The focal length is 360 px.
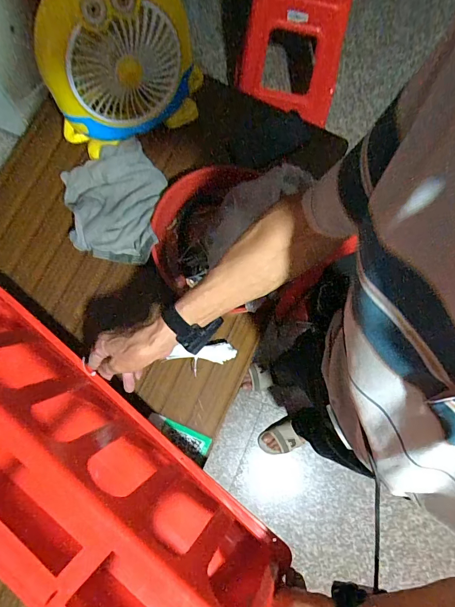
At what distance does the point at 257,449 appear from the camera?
130.8 centimetres

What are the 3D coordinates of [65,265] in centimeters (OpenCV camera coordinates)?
(-29.2, -6.4, 67.6)

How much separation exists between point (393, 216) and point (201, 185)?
48.5cm

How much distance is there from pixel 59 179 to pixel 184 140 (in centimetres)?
25.8

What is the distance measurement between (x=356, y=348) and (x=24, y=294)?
1.955 ft

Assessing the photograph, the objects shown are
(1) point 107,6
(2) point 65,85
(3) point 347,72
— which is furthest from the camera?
(3) point 347,72

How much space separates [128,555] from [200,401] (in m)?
0.325

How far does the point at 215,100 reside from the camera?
769mm

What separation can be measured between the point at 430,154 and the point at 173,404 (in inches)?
21.29

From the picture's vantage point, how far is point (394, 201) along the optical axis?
0.247 metres

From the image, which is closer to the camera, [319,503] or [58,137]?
[58,137]

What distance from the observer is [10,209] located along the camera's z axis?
27.03 inches

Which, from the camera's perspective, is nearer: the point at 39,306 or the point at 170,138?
the point at 39,306

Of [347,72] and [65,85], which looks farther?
[347,72]

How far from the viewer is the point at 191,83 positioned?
704 mm

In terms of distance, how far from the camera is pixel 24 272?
0.671 m

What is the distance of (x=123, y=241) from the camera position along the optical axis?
0.677m

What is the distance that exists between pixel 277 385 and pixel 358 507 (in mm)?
538

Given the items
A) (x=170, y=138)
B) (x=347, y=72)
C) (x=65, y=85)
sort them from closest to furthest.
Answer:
(x=65, y=85) < (x=170, y=138) < (x=347, y=72)

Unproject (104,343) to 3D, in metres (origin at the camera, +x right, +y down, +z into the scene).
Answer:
(-0.165, 0.057, 0.489)

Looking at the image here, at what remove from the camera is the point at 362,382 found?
1.048 feet

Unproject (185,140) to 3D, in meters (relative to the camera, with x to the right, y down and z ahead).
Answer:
(-0.084, -0.329, 0.786)

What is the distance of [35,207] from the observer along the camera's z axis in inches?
27.33
